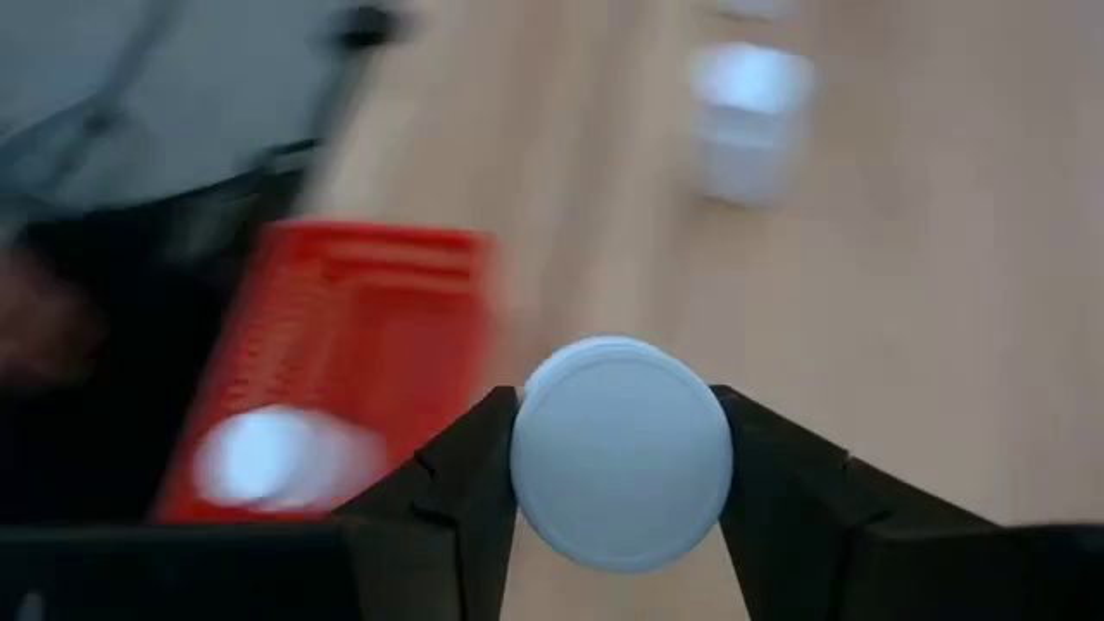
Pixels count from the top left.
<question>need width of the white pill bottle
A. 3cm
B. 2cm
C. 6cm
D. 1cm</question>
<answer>A</answer>
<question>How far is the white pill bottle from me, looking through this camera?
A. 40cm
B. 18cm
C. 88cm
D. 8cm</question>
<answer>D</answer>
